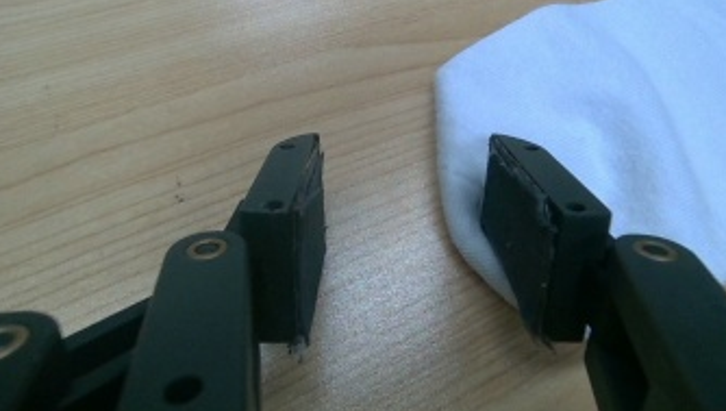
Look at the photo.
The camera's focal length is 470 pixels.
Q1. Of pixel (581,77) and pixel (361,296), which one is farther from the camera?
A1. pixel (581,77)

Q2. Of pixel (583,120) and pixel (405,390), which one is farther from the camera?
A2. pixel (583,120)

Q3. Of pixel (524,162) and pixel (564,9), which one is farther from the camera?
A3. pixel (564,9)

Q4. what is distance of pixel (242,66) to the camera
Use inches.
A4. 5.1

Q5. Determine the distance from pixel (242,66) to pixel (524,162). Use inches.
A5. 3.3

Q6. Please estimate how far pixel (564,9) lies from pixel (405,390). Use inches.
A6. 4.8

